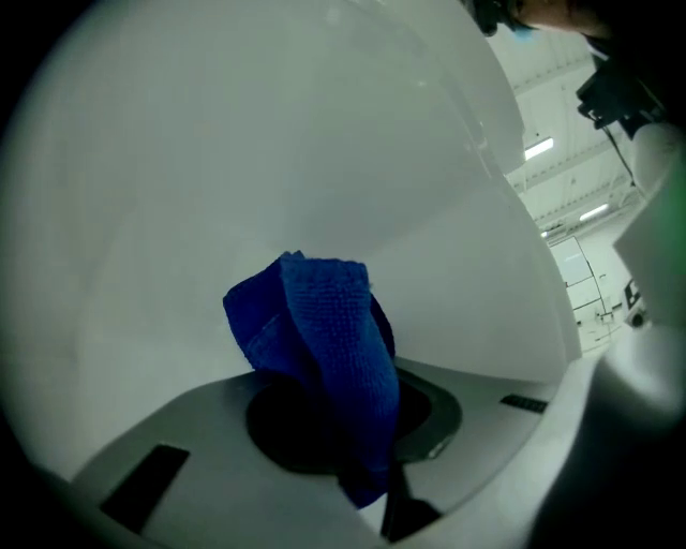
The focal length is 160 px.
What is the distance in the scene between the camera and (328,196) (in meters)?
0.12

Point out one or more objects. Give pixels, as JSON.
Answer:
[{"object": "pale inner wall", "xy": [268, 161]}, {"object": "blue cloth", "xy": [321, 344]}]

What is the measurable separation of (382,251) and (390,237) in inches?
0.51

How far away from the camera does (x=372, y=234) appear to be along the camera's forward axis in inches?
4.76

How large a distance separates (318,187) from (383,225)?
60mm

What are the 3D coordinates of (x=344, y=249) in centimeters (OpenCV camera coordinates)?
(-0.1, -1.8, 12.0)

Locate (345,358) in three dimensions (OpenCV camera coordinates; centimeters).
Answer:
(0.0, 3.3, 5.8)

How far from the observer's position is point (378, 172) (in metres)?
0.12

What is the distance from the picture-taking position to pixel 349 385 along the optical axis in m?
0.06

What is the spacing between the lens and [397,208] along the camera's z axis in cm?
12.1

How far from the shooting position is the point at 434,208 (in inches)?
4.75

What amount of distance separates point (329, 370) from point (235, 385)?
1.77 inches

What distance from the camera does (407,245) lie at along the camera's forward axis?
120 millimetres

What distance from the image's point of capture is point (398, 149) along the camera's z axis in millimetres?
118

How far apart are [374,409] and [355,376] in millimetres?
19
